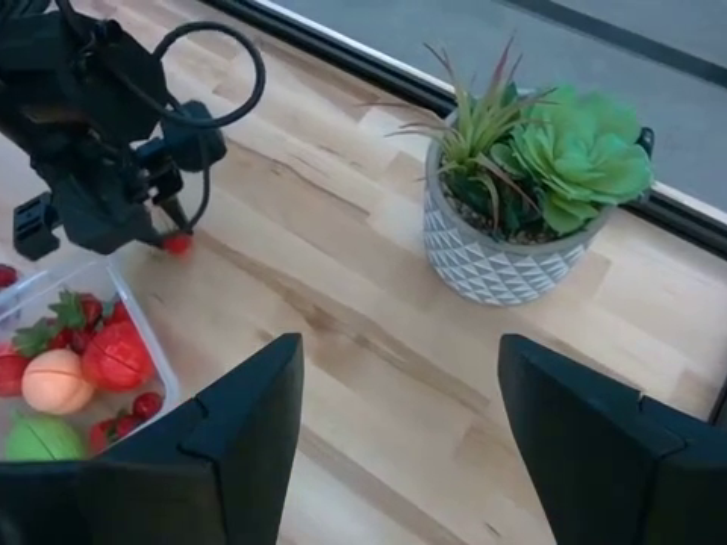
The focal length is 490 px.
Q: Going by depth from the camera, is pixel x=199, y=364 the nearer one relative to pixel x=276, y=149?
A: yep
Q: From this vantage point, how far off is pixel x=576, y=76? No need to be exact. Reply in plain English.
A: Roughly 1.57 m from the viewpoint.
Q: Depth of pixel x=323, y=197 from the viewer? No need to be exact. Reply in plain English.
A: Around 0.48 m.
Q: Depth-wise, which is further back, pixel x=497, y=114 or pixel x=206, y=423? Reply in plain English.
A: That's pixel x=497, y=114.
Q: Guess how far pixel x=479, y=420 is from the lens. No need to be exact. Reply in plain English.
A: That's 0.40 m.
